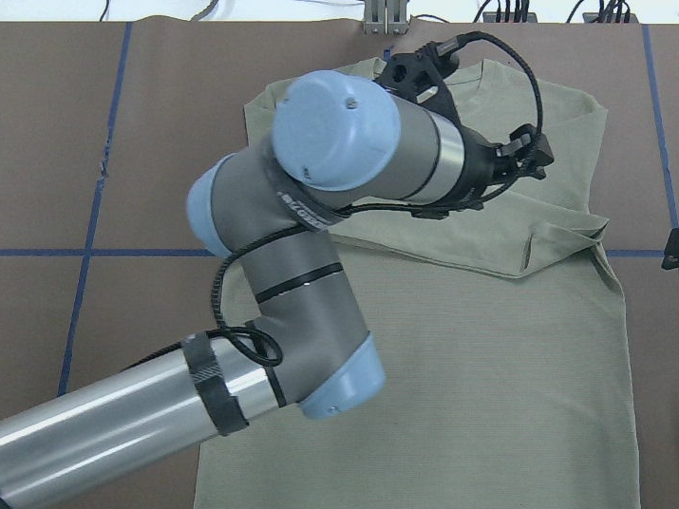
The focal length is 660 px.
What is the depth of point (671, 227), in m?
0.916
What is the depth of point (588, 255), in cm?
89.3
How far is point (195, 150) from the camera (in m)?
0.953
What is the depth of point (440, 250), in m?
0.899
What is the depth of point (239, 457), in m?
0.797
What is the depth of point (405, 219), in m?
0.913
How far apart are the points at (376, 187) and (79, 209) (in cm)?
61.2
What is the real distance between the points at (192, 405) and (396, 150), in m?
0.235
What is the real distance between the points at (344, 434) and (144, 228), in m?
0.397
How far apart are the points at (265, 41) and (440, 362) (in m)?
0.581
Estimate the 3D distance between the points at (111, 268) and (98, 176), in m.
0.147
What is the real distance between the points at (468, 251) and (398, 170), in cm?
43.3
